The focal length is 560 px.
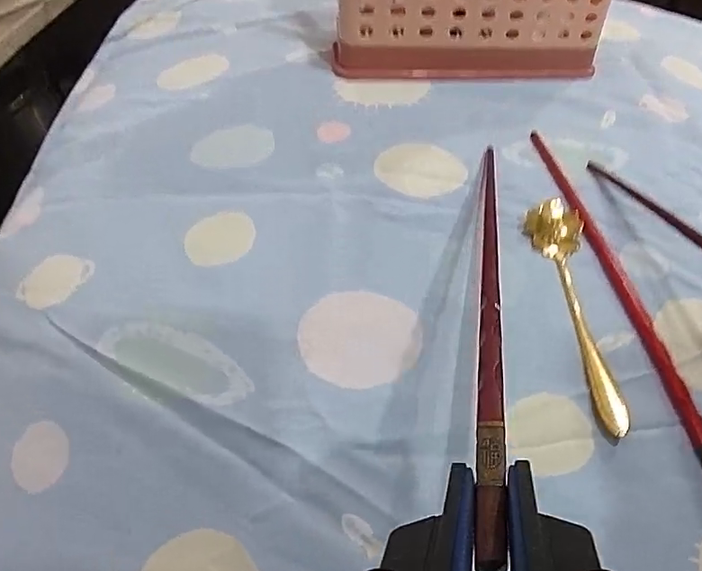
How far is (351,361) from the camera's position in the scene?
0.211m

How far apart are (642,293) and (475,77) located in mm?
194

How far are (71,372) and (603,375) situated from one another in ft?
0.720

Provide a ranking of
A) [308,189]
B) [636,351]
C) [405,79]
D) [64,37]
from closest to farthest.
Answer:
[636,351], [308,189], [405,79], [64,37]

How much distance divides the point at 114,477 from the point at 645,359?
21.6 cm

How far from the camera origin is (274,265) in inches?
9.60

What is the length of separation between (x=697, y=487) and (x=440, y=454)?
0.099m

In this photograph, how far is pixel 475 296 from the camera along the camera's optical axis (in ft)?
0.750

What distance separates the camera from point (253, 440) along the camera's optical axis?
0.629 ft

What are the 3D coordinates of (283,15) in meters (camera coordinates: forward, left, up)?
(0.424, 0.067, 0.223)

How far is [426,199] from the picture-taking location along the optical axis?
0.269 metres

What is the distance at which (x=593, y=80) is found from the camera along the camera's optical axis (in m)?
0.351

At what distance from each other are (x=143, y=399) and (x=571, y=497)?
16.4 centimetres

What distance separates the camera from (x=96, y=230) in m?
0.267

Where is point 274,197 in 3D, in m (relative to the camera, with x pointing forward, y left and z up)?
(0.273, 0.039, 0.043)

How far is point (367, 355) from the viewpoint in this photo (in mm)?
212

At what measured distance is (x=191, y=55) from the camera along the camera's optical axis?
38.6 cm

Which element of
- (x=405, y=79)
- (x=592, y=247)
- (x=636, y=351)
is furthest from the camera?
(x=405, y=79)

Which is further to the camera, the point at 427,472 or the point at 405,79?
the point at 405,79

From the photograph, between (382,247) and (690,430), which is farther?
(382,247)

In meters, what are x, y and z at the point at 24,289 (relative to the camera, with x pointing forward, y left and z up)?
(0.245, 0.167, 0.002)

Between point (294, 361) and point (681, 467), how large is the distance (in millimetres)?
154

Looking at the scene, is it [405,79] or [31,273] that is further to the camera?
[405,79]
